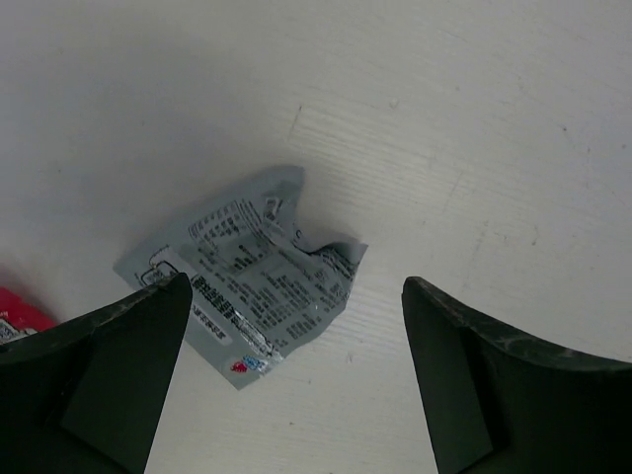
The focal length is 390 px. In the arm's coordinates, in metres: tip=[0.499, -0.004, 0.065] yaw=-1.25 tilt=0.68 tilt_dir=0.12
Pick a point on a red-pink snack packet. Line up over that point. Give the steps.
Red-pink snack packet: at (23, 320)
Going straight down, the gripper lands at: (287, 264)
Error right in the image ≈ -0.122 m
Error up in the image ≈ -0.027 m
Image right, in the arm's axes = (cos(yaw), sin(yaw)) = (cos(-1.25), sin(-1.25)) = (0.315, -0.949)
Image up, in the arm's axes = (-sin(yaw), cos(yaw)) = (0.949, 0.315)
Move = error right * image right + error up * image up = -0.122 * (0.315, -0.949) + (-0.027) * (0.949, 0.315) = (-0.064, 0.107) m
Target = tip + move = (0.499, -0.004) + (-0.064, 0.107) = (0.435, 0.103) m
Distance to move = sqrt((-0.064)^2 + 0.107^2) = 0.125 m
Already lined up (within 0.02 m)? 0.125 >= 0.02, so no
